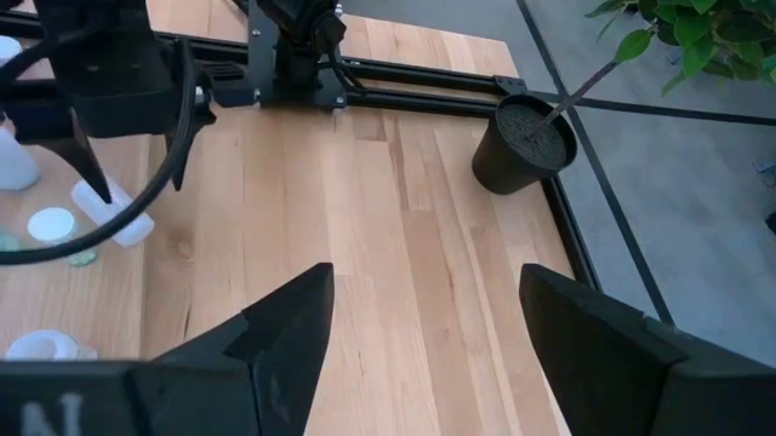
Prompt: Find x, y, z, in cm, such that the bottle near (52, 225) is at the fingertip point plus (x, y, z) along the camera axes x right, y up, z backward.
Response: (-25.6, 1.2, -16.7)

